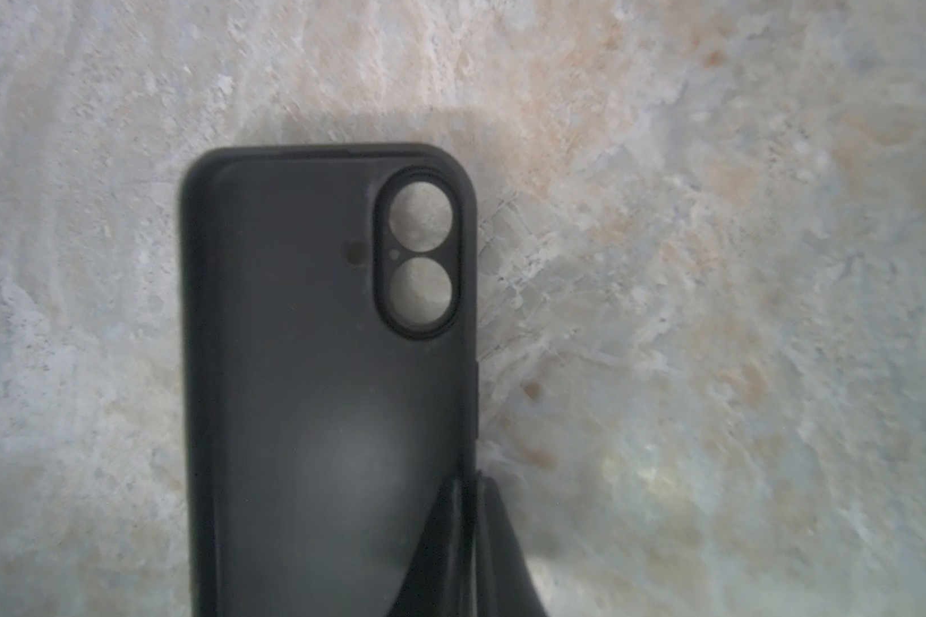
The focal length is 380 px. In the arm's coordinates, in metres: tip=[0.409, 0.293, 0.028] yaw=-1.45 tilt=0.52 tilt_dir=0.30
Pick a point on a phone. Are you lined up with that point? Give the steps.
Phone: at (332, 298)
Where the gripper would land: (467, 479)
Error right in the picture ~ -0.038 m
Error up in the picture ~ 0.047 m
Picture right, in the arm's axes = (cos(yaw), sin(yaw)) = (cos(-1.45), sin(-1.45)) = (0.121, -0.993)
Picture up, in the arm's axes = (-sin(yaw), cos(yaw)) = (0.993, 0.121)
Move = error right * picture right + error up * picture up = -0.038 * (0.121, -0.993) + 0.047 * (0.993, 0.121) = (0.042, 0.043) m
Goal = tip + move = (0.409, 0.293) + (0.042, 0.043) = (0.451, 0.336) m
Length of the move = sqrt(0.042**2 + 0.043**2) = 0.060 m
Lined up (within 0.02 m)? 0.060 >= 0.02, so no
